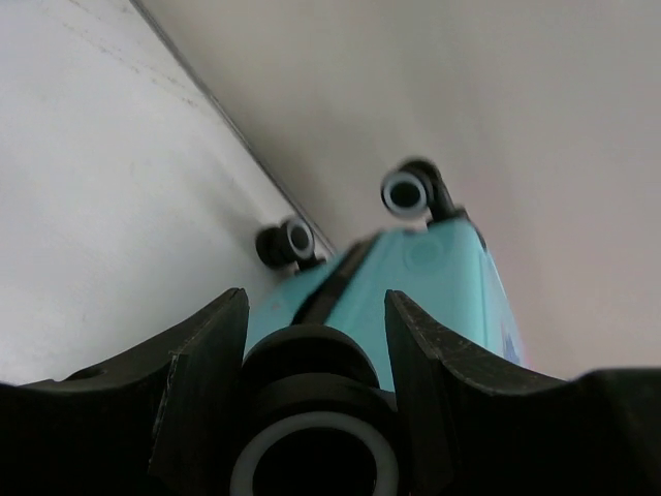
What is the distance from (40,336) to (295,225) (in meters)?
0.27

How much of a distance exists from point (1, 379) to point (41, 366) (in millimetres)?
21

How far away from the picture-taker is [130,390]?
6.3 cm

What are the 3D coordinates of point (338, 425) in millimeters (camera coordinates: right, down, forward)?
(1, 43, 102)

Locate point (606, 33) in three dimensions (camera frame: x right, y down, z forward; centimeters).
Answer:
(28.3, -22.8, 41.5)

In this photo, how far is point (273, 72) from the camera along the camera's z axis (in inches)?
19.05

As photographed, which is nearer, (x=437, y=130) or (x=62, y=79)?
(x=62, y=79)

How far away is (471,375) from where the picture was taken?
2.80 inches

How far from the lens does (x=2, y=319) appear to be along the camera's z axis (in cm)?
23.6

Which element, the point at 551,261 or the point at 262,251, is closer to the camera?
the point at 262,251

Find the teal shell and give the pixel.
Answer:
(434, 289)

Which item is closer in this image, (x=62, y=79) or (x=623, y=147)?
(x=62, y=79)

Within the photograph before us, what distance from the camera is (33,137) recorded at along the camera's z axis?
284 mm

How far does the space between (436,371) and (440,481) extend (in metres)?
0.02

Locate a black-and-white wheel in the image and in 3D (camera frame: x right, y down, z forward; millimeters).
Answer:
(310, 413), at (-6, 40, 101)

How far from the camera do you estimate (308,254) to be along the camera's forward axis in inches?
18.36

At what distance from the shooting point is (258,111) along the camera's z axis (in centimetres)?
52.3

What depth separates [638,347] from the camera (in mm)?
799

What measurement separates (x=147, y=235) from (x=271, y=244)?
0.15 metres
